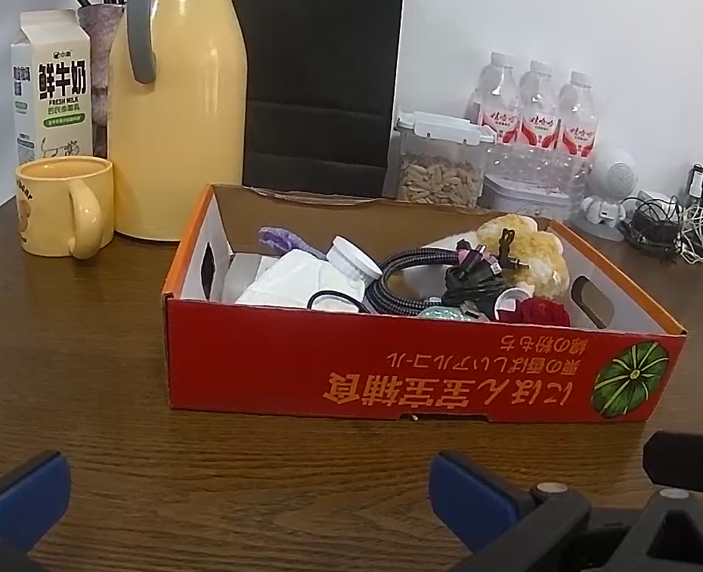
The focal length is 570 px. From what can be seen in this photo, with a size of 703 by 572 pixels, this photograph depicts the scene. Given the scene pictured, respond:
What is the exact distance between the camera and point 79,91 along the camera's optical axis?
545 mm

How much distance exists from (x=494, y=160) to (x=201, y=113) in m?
0.414

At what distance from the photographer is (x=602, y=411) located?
34.3 centimetres

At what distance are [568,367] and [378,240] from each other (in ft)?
0.787

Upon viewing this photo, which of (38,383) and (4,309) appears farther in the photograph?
(4,309)

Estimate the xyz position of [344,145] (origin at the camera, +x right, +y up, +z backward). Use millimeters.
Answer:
(-5, 165, -653)

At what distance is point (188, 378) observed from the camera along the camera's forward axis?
11.51 inches

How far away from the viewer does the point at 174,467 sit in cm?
26.2

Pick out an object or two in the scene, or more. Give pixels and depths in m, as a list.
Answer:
- red cardboard box (414, 370): 0.305 m
- yellow jug (178, 112): 0.481 m
- yellow plush toy (531, 249): 0.401 m
- milk carton (50, 89): 0.516 m
- black paper bag (320, 60): 0.615 m
- yellow mug (62, 214): 0.448 m

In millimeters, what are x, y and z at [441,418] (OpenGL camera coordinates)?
(55, -78, -329)

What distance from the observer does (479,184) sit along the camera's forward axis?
0.663 metres

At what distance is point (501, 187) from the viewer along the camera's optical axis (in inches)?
26.93

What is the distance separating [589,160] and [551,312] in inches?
20.29

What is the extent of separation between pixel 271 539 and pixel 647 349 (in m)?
0.253

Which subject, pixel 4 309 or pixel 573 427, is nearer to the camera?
pixel 573 427

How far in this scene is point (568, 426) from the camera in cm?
34.1

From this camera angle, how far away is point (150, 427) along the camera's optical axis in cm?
28.5

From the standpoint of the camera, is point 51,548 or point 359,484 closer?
point 51,548
